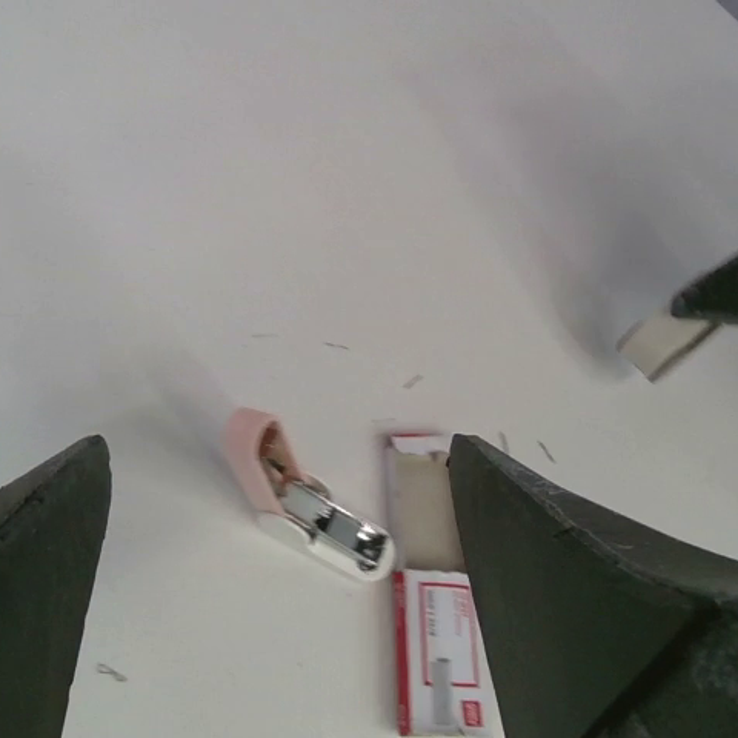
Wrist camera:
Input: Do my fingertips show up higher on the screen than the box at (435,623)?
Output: Yes.
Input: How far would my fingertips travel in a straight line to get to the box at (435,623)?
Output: 18.0 cm.
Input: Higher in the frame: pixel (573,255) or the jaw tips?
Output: Pixel (573,255).
